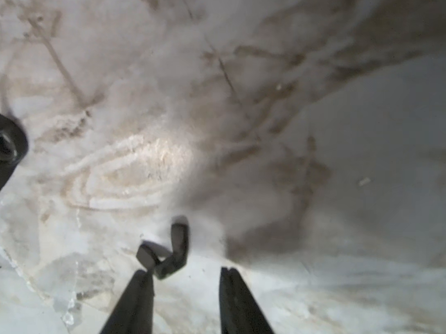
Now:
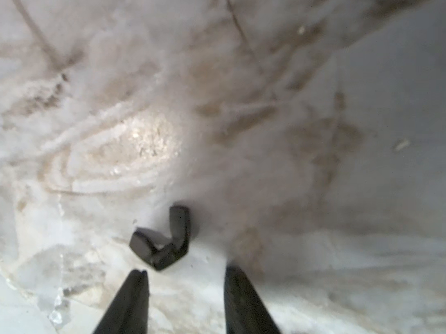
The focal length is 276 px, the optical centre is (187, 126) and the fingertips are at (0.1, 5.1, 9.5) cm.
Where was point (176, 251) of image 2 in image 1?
[176, 263]
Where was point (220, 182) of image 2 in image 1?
[214, 205]
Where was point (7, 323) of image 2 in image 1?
[24, 323]
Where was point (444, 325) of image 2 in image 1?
out of view
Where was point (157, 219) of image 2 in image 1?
[160, 234]
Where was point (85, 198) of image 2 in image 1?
[100, 214]
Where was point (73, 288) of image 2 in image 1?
[85, 293]
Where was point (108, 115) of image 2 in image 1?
[122, 145]
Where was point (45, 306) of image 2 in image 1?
[59, 308]
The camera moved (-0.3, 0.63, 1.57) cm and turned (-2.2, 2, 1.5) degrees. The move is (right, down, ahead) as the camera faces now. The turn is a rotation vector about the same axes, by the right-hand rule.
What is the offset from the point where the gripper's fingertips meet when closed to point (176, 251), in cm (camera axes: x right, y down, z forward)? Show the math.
Match in image 1: (176, 263)
Lens distortion: small
Without the rotation = (176, 263) rotated by (2.2, -2, -1.5) degrees = (170, 251)
Parallax in x = 170 - 176 = -6 px, too small to triangulate
Depth ≈ 8.9 cm
Right of the camera ≈ -0.4 cm
Down from the camera ≈ 3.8 cm
From the fingertips = (right, down, depth) - fingertips = (-0.4, 3.8, 8.9) - (0.1, 5.1, 9.5) = (-0.5, -1.3, -0.6) cm
Between the fingers? maybe
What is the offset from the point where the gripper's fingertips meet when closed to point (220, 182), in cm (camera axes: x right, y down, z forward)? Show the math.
Match in image 1: (214, 205)
Lens distortion: small
Without the rotation = (214, 205) rotated by (2.2, -2, -1.5) degrees = (206, 193)
Parallax in x = 206 - 220 = -14 px
Pixels from centre = 206 - 187 = 19 px
Depth = (focal length · move right - pixels from centre · move ahead) / parallax = (276 · (-0.3) - 19 · 1.57) / (-14) = (-82.8 - 29.83) / (-14) = -112.63 / (-14) = 8.0 cm
Right of the camera = (x - centre x) · depth / focal length = (220 - 187) · 8.0 / 276 = 1.0 cm
Down from the camera = (y - centre y) · depth / focal length = (182 - 126) · 8.0 / 276 = 1.6 cm
From the fingertips = (right, down, depth) - fingertips = (1.0, 1.6, 8.0) - (0.1, 5.1, 9.5) = (0.9, -3.5, -1.5) cm
Between the fingers? no
